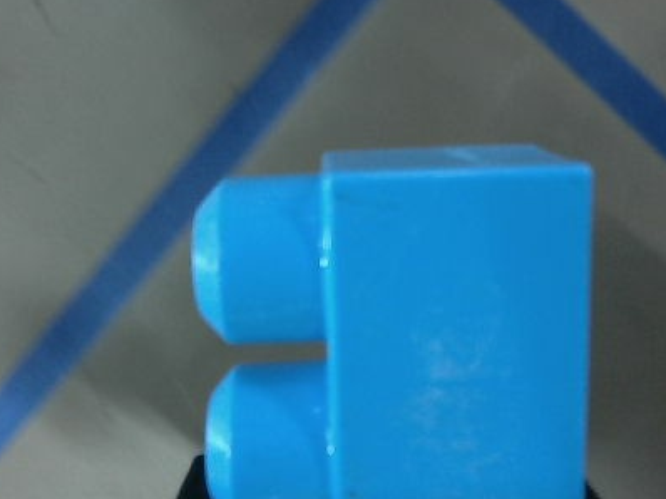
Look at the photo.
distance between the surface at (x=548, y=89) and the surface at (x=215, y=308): 3.6 in
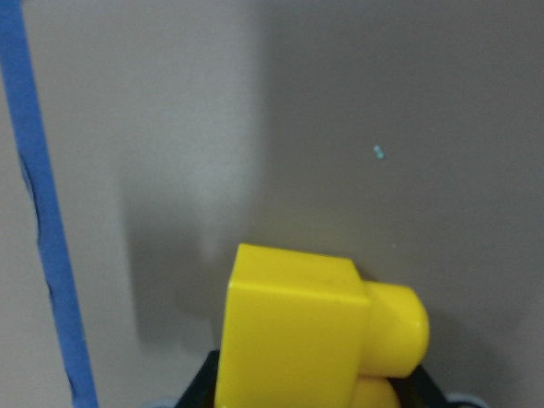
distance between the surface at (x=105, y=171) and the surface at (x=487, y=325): 5.8 in
